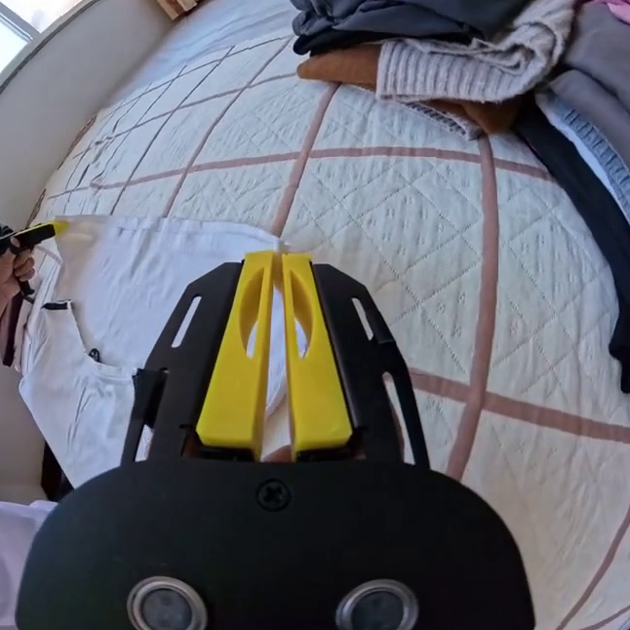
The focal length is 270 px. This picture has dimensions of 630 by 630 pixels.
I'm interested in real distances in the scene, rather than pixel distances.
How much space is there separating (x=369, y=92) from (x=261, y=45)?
382mm

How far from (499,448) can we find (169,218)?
424mm

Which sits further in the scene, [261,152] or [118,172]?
[118,172]

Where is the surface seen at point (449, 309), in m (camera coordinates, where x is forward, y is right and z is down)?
(0.191, 0.098, -0.003)

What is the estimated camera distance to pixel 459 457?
0.532 ft

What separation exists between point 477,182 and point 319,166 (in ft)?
0.514

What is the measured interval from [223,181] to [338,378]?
315 mm

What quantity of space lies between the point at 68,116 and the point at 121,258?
125.4 centimetres

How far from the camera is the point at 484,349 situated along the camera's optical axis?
176 mm

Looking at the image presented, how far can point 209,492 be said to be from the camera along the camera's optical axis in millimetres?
46

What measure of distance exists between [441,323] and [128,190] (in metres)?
0.529

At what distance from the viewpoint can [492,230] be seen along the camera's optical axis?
0.192 meters

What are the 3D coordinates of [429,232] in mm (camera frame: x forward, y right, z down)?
(209, 95, -65)

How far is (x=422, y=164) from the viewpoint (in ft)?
0.736

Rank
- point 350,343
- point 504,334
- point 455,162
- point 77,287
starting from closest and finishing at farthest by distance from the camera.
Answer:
point 350,343 < point 504,334 < point 455,162 < point 77,287

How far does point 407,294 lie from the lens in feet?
0.667

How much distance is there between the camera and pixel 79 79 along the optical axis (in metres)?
0.668

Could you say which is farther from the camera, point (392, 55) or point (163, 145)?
point (163, 145)

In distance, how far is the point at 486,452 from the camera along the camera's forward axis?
0.516 ft

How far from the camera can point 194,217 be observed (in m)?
0.303

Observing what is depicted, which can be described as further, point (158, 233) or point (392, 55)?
point (158, 233)

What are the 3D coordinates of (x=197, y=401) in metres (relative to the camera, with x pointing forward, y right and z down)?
(0.065, -0.030, 0.023)

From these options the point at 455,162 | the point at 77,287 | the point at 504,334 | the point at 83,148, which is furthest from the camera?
the point at 83,148
